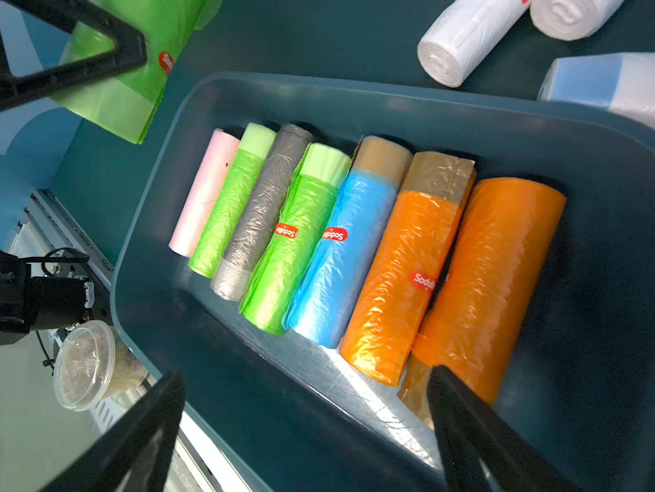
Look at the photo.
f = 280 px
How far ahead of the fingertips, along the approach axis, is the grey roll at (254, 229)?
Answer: 0.156 m.
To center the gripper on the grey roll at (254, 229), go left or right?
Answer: Left.
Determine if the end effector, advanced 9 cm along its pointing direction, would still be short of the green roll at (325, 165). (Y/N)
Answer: Y.
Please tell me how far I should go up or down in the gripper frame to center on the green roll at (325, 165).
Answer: 0.036 m up.
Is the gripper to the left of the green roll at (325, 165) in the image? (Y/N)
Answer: Y.
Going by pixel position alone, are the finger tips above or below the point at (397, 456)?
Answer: Above.
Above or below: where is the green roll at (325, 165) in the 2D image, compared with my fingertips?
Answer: Above.
